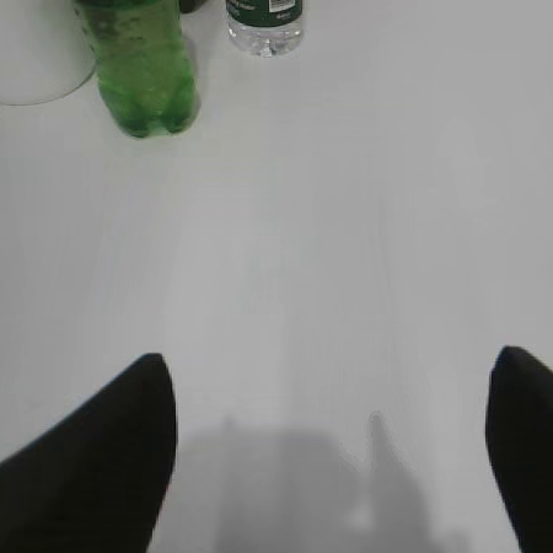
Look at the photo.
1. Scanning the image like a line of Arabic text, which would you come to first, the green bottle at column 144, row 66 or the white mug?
the green bottle
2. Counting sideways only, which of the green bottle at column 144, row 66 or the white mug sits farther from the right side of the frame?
the white mug
